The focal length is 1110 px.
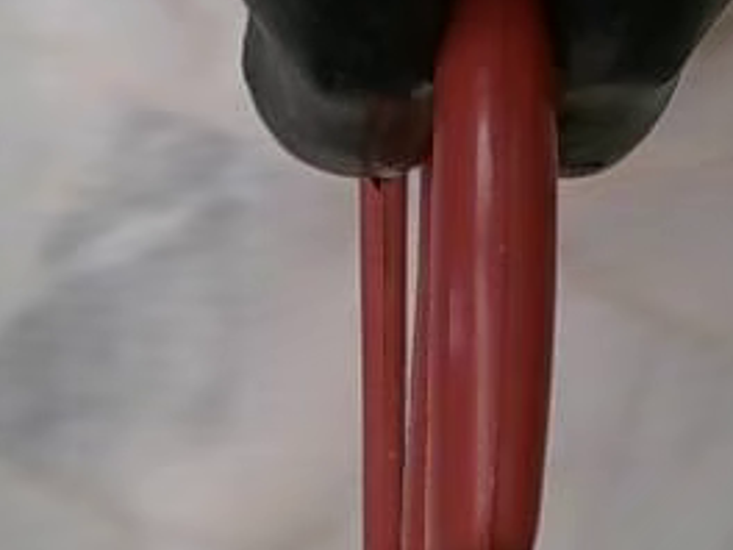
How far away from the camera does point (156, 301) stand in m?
0.66

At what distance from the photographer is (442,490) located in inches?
2.59

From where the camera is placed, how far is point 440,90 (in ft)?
0.22

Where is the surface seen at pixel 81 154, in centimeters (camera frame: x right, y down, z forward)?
(-16.6, -7.1, 65.5)

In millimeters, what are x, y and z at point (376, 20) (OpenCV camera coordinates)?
(1, -15, 65)

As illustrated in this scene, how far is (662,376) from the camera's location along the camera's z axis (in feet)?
2.05

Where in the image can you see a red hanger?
[487,495]

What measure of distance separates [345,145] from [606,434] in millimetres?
582

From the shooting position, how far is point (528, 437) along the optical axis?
6.6cm

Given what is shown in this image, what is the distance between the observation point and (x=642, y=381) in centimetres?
62.8

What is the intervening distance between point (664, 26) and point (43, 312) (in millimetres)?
648

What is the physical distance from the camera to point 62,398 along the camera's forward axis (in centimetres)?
68.9

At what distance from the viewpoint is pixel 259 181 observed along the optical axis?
64.2 cm
